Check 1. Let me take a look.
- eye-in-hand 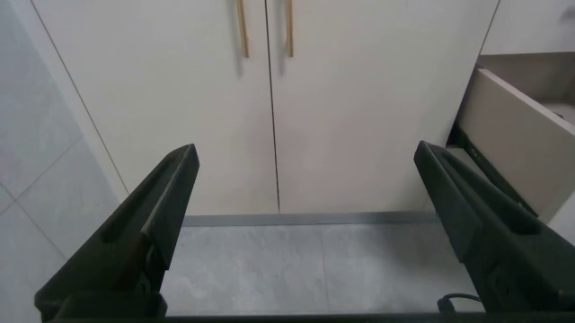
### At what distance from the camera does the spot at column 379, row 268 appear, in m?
Approx. 0.826 m

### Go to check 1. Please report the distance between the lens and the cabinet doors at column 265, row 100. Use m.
Approx. 0.614 m

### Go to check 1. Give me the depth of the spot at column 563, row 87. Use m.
Approx. 0.756 m

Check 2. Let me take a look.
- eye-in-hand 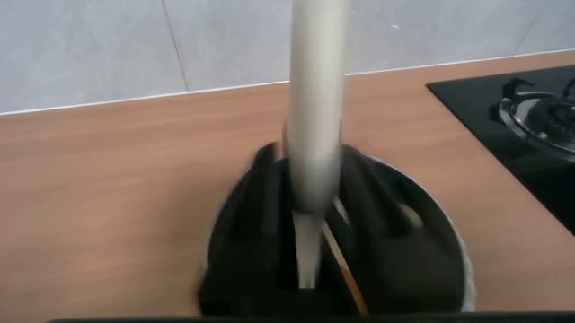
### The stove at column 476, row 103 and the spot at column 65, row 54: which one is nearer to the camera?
The spot at column 65, row 54

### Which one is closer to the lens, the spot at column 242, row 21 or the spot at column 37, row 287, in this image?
The spot at column 37, row 287

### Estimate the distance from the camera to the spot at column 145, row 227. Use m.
Approx. 0.379 m

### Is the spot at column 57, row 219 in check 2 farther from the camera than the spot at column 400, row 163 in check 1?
No

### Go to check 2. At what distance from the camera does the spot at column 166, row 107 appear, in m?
Approx. 0.560 m

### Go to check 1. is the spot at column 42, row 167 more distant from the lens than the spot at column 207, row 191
No

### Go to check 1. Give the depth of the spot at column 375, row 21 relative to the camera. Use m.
Approx. 0.518 m

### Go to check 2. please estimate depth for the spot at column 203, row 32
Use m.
Approx. 0.546 m

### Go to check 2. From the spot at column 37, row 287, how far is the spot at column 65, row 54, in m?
Approx. 0.417 m

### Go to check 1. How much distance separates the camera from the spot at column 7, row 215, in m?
Approx. 0.463 m

